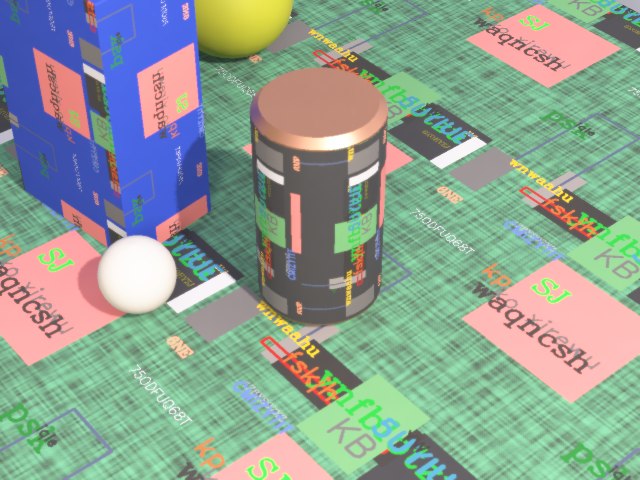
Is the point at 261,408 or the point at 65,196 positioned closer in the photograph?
the point at 261,408

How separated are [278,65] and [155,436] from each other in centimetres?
32.2

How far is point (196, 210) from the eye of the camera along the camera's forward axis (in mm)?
712

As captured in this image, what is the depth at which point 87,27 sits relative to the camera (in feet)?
1.951

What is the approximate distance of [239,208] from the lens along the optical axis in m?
0.725

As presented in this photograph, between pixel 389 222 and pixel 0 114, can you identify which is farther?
pixel 0 114

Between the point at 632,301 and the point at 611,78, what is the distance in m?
0.212

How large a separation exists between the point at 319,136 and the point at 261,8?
0.248 meters

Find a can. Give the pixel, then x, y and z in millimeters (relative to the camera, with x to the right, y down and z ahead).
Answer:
(319, 193), at (0, -22, 589)

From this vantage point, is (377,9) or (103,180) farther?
(377,9)

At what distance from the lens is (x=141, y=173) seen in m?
0.661

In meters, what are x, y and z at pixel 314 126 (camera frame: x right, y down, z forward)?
(-0.003, -0.053, 0.579)

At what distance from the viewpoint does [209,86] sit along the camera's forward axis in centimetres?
81.8

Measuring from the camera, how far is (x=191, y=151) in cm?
68.4

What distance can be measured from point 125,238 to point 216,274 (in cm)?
6.0

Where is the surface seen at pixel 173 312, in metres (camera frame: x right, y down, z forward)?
(-0.078, 0.038, 0.661)

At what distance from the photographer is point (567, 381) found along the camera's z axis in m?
0.623

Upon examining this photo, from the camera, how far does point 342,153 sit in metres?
0.575
